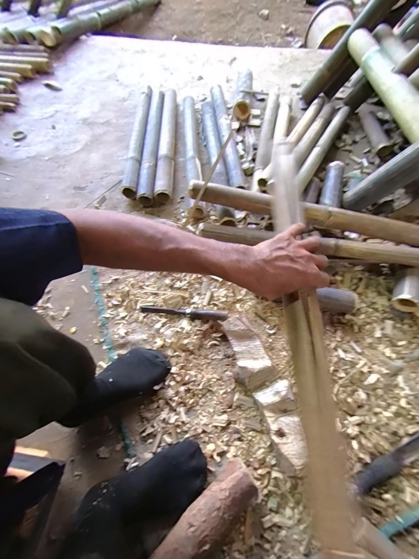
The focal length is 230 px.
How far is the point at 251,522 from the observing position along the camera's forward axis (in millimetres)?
452

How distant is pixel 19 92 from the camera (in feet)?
3.450

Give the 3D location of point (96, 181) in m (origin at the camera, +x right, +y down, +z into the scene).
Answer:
(-0.409, -0.355, 0.846)

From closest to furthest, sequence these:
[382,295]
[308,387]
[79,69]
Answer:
[308,387] < [382,295] < [79,69]

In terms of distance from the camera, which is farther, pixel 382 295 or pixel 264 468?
pixel 382 295

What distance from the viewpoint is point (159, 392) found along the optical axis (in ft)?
1.793

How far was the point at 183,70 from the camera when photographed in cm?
117.0

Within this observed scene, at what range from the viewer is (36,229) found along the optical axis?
24.2 cm

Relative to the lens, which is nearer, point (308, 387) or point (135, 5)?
point (308, 387)

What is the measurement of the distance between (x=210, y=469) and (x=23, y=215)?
554mm

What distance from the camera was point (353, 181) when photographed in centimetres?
80.4

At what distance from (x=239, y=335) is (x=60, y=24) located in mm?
1837

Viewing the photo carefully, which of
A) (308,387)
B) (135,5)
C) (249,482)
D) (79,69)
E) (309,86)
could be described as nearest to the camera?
(308,387)

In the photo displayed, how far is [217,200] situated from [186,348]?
43.6cm

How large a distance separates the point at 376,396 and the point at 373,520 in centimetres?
22.2

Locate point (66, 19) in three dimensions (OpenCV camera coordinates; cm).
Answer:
(-77.0, -139.6, 125.8)

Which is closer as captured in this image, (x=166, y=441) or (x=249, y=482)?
(x=249, y=482)

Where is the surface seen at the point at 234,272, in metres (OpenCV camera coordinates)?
(0.033, -0.010, 0.312)

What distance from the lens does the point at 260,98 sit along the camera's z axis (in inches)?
41.60

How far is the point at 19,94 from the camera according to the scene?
3.438ft

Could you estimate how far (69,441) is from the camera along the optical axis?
1.677 ft

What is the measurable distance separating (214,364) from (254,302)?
19.3 centimetres

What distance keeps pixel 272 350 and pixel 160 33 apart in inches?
97.69
